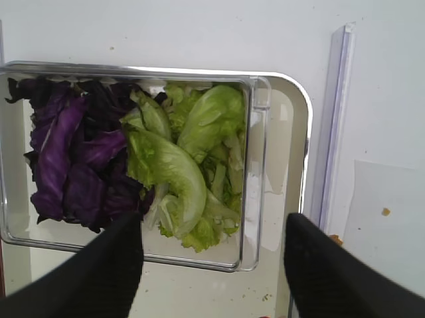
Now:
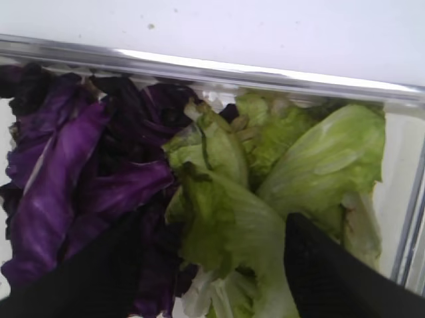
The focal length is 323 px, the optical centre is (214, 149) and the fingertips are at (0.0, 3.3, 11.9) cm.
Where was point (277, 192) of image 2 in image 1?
[184, 139]
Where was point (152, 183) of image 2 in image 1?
[117, 143]
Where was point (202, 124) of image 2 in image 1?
[140, 104]
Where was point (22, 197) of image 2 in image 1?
[40, 154]
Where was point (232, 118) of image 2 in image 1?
[162, 100]
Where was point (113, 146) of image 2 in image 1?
[93, 124]
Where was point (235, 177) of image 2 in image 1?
[162, 134]
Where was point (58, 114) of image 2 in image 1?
[58, 105]
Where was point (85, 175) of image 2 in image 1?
[76, 140]
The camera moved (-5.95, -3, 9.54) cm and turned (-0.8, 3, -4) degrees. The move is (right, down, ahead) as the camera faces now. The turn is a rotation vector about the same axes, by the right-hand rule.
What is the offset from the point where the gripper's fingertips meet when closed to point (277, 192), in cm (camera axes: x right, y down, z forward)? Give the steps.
In image 1: (184, 139)
Lens distortion: small
Without the rotation = (184, 139) rotated by (0.8, -3, 4) degrees = (168, 132)
Shift in x = 168 - 277 = -109 px
Pixels from centre = 168 - 214 = -46 px
Depth = (focal length · move right - pixels from centre · move ahead) / shift = (323 · (-5.95) - (-46) · 9.54) / (-109) = (-1921.85 - (-438.84)) / (-109) = -1483.01 / (-109) = 13.6 cm
Right of the camera = (x - centre x) · depth / focal length = (277 - 214) · 13.6 / 323 = 2.7 cm
Down from the camera = (y - centre y) · depth / focal length = (192 - 149) · 13.6 / 323 = 1.8 cm
From the fingertips = (right, down, depth) - fingertips = (2.7, 1.8, 13.6) - (0.0, 3.3, 11.9) = (2.7, -1.5, 1.7) cm
Between the fingers? no
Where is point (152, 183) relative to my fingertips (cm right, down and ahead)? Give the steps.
In image 1: (117, 143)
Lens distortion: small
Without the rotation = (117, 143) rotated by (0.8, -3, 4) degrees = (99, 131)
Shift in x = 99 - 152 = -53 px
Pixels from centre = 99 - 214 = -115 px
Depth = (focal length · move right - pixels from centre · move ahead) / shift = (323 · (-5.95) - (-115) · 9.54) / (-53) = (-1921.85 - (-1097.1)) / (-53) = -824.75 / (-53) = 15.6 cm
Right of the camera = (x - centre x) · depth / focal length = (152 - 214) · 15.6 / 323 = -3.0 cm
Down from the camera = (y - centre y) · depth / focal length = (183 - 149) · 15.6 / 323 = 1.6 cm
From the fingertips = (right, down, depth) - fingertips = (-3.0, 1.6, 15.6) - (0.0, 3.3, 11.9) = (-3.0, -1.7, 3.7) cm
Between the fingers? no
